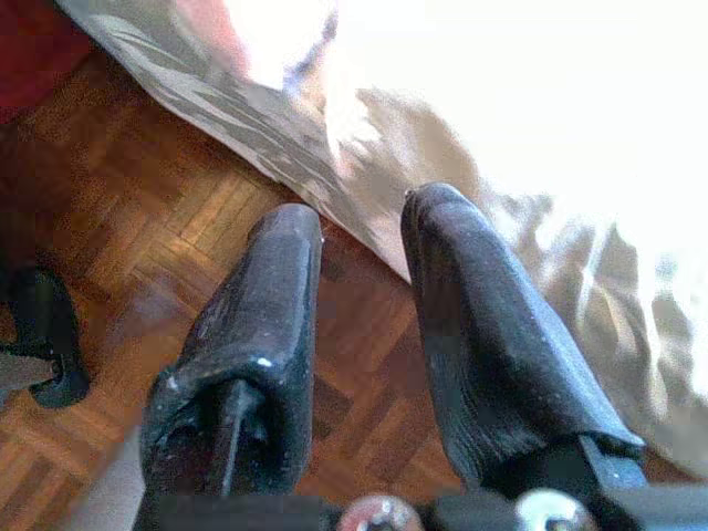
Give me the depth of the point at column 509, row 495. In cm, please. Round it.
Its depth is about 7 cm.

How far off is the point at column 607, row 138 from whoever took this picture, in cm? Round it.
24 cm, roughly.

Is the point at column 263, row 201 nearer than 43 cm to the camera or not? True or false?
False.

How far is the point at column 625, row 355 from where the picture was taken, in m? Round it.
The depth is 0.30 m.

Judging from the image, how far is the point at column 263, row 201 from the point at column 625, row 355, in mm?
Best guess: 495 mm.

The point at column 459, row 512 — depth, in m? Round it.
Around 0.05 m.

